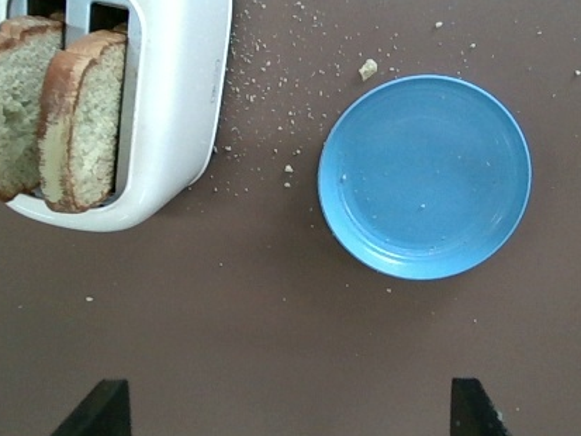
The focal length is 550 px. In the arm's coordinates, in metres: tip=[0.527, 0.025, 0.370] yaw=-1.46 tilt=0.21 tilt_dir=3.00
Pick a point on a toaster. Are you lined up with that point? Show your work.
Toaster: pixel (176, 37)
Spot straight below the gripper: (335, 141)
Gap right in the image ≈ -0.099 m
Gap up in the image ≈ 0.099 m
Image right, in the arm's axes = (cos(yaw), sin(yaw)) = (cos(-1.46), sin(-1.46)) = (0.111, -0.994)
Image up, in the arm's axes = (-sin(yaw), cos(yaw)) = (0.994, 0.111)
Move = gap right · image right + gap up · image up = -0.099 · (0.111, -0.994) + 0.099 · (0.994, 0.111) = (0.087, 0.109) m
Target = tip + move = (0.527, 0.025) + (0.087, 0.109) = (0.614, 0.134) m
Length of the move = √(0.087² + 0.109²) = 0.139 m
Lined up (within 0.02 m)? 0.139 ≥ 0.02, so no
